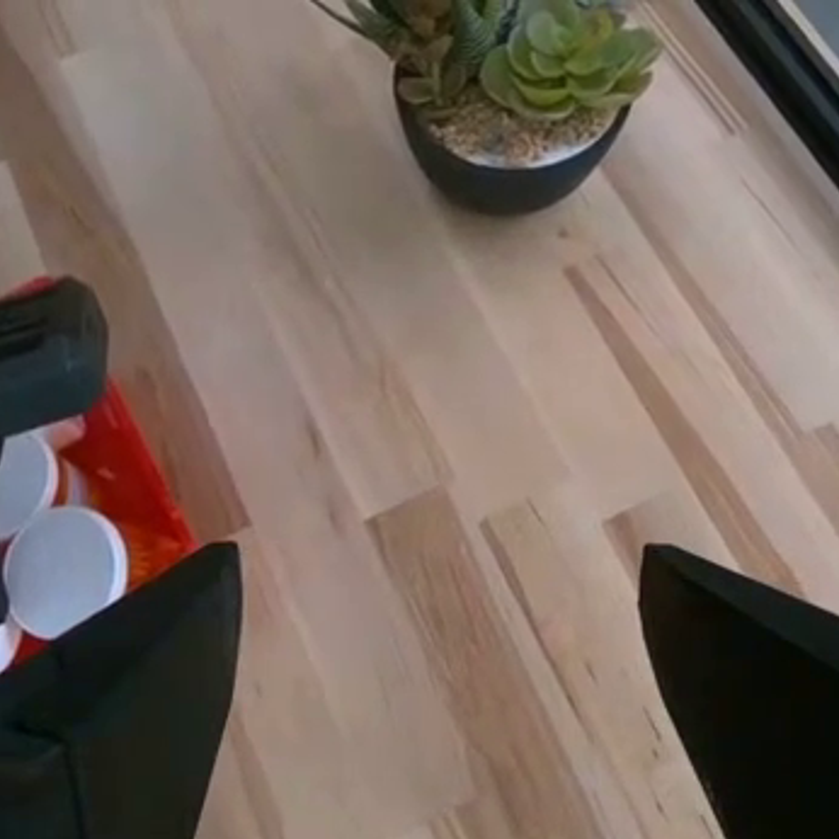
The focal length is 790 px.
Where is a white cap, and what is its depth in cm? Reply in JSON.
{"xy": [64, 566], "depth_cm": 27.0}
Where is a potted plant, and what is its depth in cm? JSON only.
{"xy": [522, 71], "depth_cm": 31.3}
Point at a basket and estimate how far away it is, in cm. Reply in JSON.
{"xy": [129, 495], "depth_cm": 31.7}
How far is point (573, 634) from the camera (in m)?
0.32
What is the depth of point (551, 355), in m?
0.36
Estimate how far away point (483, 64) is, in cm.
31.6
